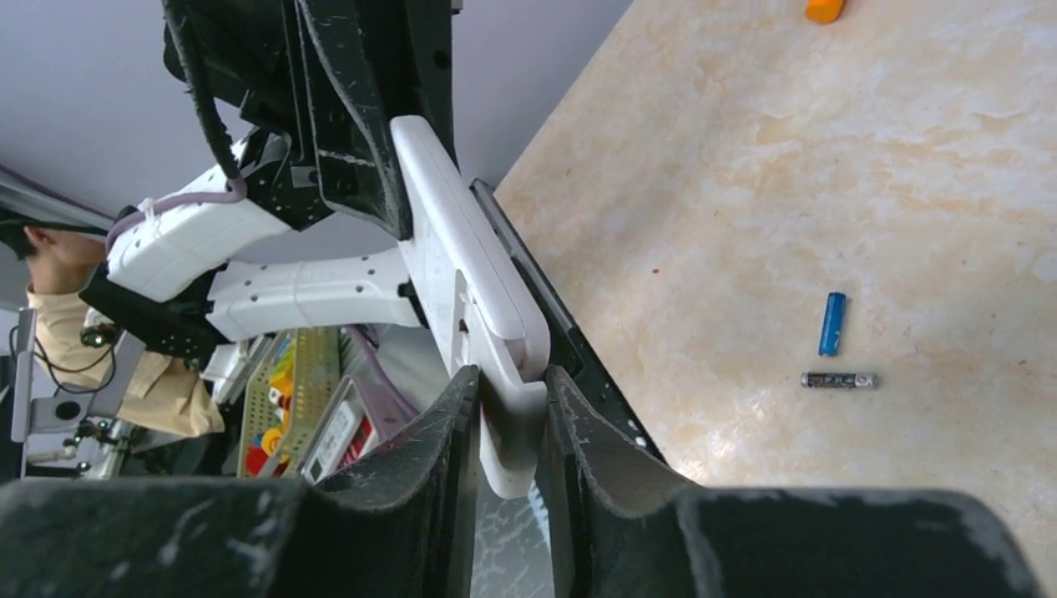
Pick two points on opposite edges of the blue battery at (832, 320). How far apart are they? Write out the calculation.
Actual size ~ 4.2 cm
Edge pixels: (827, 355), (838, 292)
Apparent size = sqrt((838 - 827)**2 + (355 - 292)**2) = 64 px
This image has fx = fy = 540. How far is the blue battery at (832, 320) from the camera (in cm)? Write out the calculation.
Distance from the camera = focal length * actual size / apparent size = 540 * 4.2 / 64 = 35.4 cm
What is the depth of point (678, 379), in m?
0.427
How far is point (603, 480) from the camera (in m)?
0.074
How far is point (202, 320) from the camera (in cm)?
49.9
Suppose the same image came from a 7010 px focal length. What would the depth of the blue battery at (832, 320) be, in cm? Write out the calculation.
Distance from the camera = focal length * actual size / apparent size = 7010 * 4.2 / 64 = 460.0 cm
